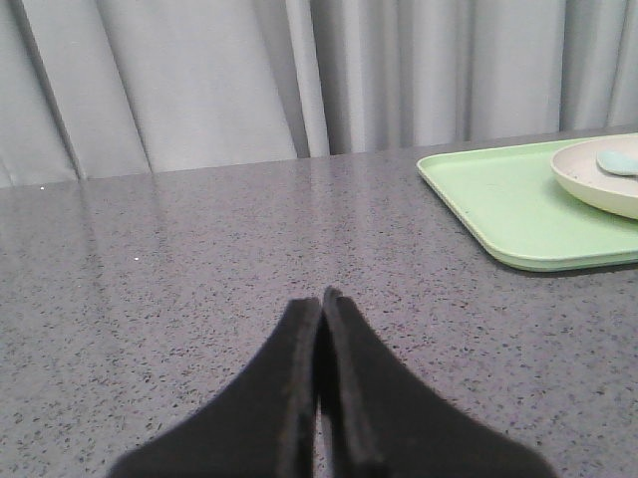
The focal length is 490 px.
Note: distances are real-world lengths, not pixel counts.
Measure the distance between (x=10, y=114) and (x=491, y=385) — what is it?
2.090ft

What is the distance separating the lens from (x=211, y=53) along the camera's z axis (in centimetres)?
59.3

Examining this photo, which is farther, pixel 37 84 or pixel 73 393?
pixel 37 84

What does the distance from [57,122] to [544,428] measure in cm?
64.5

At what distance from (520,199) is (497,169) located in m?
0.093

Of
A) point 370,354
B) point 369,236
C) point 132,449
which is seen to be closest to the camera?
point 370,354

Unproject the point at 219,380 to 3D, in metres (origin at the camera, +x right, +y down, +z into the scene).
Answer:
(-0.050, 0.082, 0.246)

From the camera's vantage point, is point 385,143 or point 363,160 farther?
point 385,143

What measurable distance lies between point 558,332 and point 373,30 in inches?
17.80

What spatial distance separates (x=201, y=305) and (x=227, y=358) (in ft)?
0.210

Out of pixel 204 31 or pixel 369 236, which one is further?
pixel 204 31

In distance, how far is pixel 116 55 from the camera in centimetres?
59.3

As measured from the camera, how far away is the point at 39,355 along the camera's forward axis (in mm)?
285

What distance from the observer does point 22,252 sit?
0.437 m

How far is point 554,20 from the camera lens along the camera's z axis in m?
0.599

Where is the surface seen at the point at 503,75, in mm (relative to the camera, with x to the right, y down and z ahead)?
(234, -181, 626)

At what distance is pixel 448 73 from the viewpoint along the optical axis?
0.617 metres

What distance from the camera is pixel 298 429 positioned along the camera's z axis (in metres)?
0.068

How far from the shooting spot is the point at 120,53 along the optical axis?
23.31 inches

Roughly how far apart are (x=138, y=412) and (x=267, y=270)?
0.143 metres

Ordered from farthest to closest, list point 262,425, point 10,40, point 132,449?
point 10,40 > point 132,449 > point 262,425

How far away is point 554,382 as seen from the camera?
223mm

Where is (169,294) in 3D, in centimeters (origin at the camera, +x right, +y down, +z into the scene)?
(-10.3, 5.3, 33.7)
